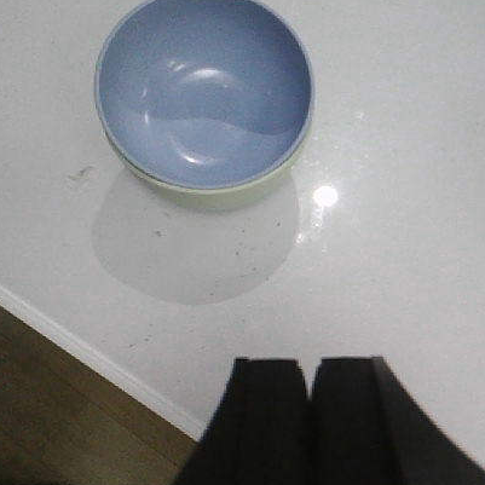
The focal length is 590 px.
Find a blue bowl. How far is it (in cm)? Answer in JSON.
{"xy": [203, 86], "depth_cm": 42.1}
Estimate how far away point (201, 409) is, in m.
0.354
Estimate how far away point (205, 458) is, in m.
0.085
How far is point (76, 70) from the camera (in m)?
0.467
